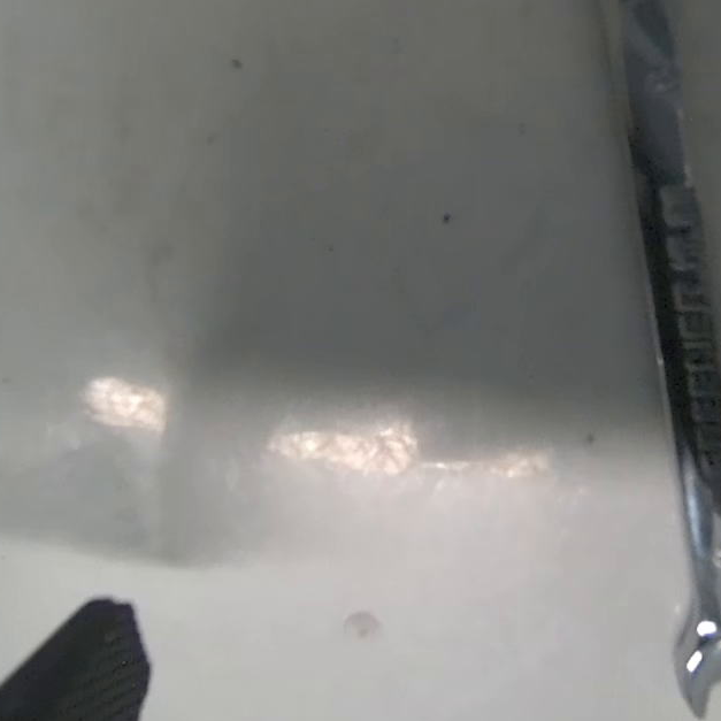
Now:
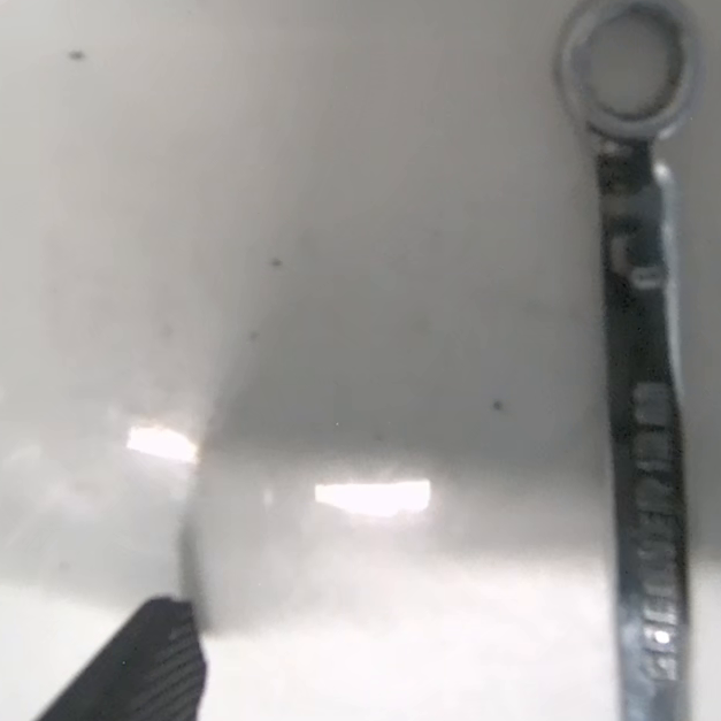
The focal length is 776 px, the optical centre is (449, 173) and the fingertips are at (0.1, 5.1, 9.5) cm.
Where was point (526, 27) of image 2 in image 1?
out of view
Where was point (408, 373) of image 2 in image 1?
[412, 190]
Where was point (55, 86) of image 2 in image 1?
out of view
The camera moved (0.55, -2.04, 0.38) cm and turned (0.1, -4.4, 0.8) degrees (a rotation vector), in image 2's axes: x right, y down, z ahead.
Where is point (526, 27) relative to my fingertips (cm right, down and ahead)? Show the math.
In image 1: out of view, so can't triangulate
Depth ≈ 8.1 cm
Right of the camera = (x - centre x) * depth / focal length = (526 - 449) * 8.1 / 776 = 0.8 cm
Down from the camera = (y - centre y) * depth / focal length = (27 - 173) * 8.1 / 776 = -1.5 cm
From the fingertips = (right, down, depth) - fingertips = (0.8, -1.5, 8.1) - (0.1, 5.1, 9.5) = (0.7, -6.6, -1.4) cm
Between the fingers? no
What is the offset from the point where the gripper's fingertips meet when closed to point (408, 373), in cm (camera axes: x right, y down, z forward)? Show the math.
In image 1: (412, 190)
Lens distortion: small
Without the rotation = (412, 190) rotated by (-0.1, 4.4, -0.8) degrees = (472, 191)
Parallax in y = 191 - 373 = -182 px
Pixels from centre = 191 - 173 = 18 px
Depth = (focal length * move down - pixels from centre * move ahead) / parallax = (776 * (-2.04) - 18 * 0.38) / (-182) = (-1583.04 - 6.84) / (-182) = -1589.88 / (-182) = 8.7 cm
Right of the camera ≈ -0.5 cm
Down from the camera ≈ 2.1 cm
From the fingertips = (right, down, depth) - fingertips = (-0.5, 2.1, 8.7) - (0.1, 5.1, 9.5) = (-0.6, -3.0, -0.8) cm
Between the fingers? no
